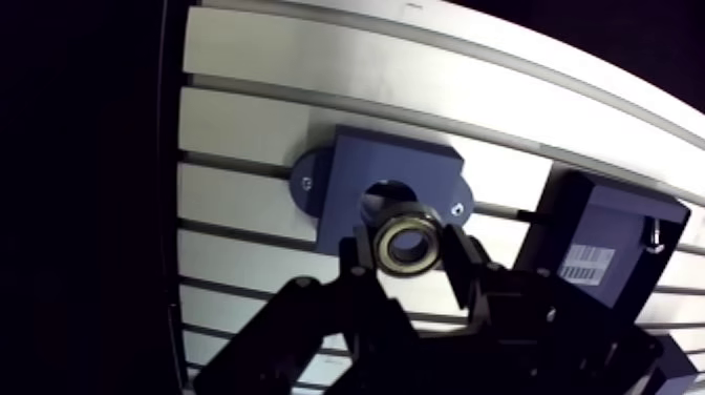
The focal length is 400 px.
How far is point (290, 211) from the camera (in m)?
0.264
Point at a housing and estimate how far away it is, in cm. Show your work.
Location: (346, 168)
Opposite edges: (293, 200), (463, 159)
Apparent size = sqrt((463 - 293)^2 + (200 - 159)^2) = 175 px
True size ≈ 10.5 cm
Distance from the camera = focal length * true size / apparent size = 400 * 10.5 / 175 = 24.0 cm
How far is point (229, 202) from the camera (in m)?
0.261
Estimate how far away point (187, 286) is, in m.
0.291
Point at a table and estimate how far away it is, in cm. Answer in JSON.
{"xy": [274, 64], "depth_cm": 22.3}
